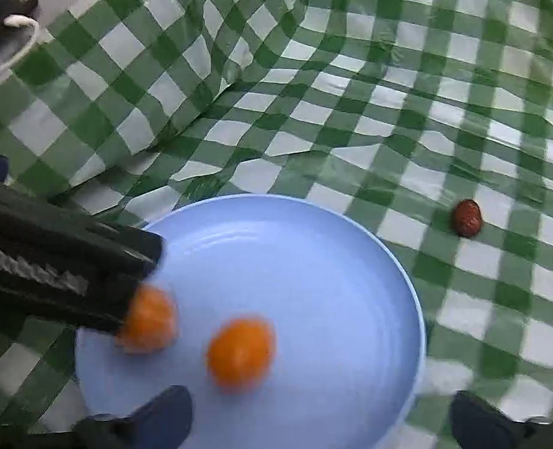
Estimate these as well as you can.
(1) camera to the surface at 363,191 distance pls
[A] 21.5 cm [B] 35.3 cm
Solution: [B] 35.3 cm
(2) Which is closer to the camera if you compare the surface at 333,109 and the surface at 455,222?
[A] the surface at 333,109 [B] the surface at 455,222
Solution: [B] the surface at 455,222
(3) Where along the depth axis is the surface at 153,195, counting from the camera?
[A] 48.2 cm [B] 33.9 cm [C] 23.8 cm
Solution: [B] 33.9 cm
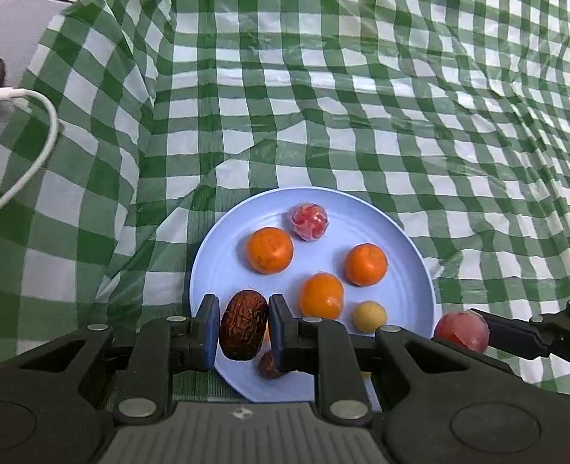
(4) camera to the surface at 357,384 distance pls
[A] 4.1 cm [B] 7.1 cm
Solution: [B] 7.1 cm
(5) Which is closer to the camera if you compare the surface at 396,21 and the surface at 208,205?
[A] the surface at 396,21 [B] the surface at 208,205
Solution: [B] the surface at 208,205
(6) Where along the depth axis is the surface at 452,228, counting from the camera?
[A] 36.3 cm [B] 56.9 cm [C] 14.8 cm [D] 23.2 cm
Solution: [A] 36.3 cm
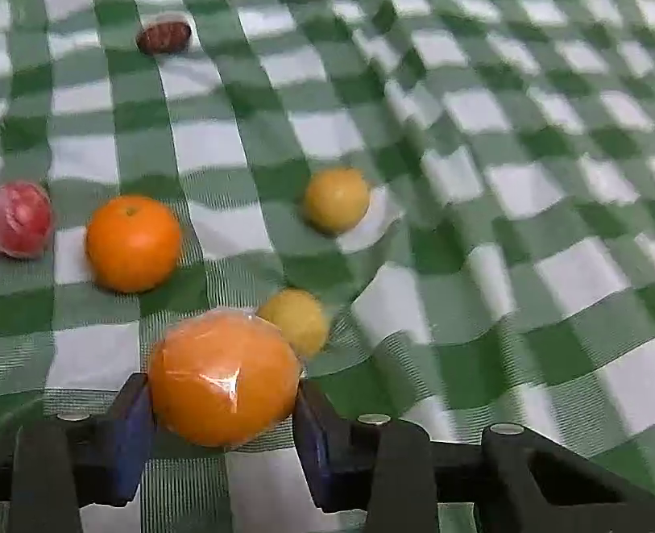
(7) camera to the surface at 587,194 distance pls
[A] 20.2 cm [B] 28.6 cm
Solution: [B] 28.6 cm
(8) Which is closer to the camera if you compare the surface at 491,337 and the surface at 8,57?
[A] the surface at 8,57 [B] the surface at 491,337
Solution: [B] the surface at 491,337
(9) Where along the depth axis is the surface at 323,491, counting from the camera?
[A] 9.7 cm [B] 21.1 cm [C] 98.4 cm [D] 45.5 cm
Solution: [A] 9.7 cm
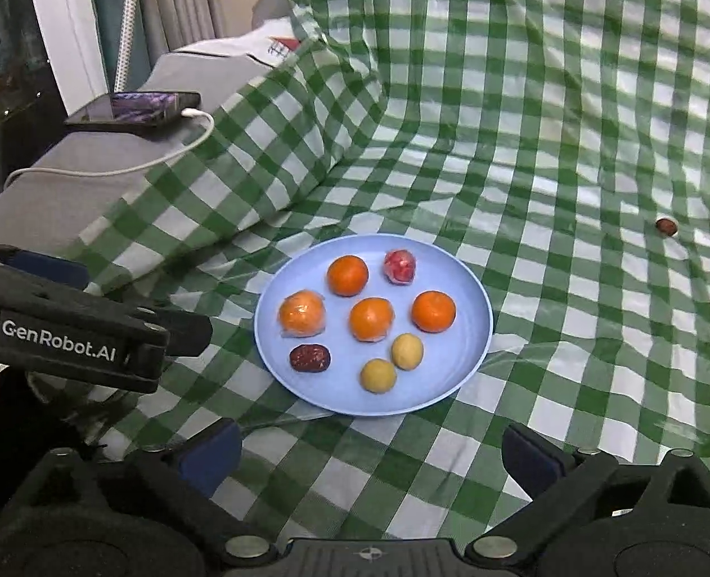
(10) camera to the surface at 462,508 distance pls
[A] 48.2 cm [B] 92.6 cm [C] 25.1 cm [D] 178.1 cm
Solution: [C] 25.1 cm
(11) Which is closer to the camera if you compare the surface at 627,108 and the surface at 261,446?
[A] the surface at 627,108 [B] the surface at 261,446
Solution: [B] the surface at 261,446
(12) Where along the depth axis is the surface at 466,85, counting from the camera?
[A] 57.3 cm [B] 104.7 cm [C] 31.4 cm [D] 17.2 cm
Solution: [A] 57.3 cm
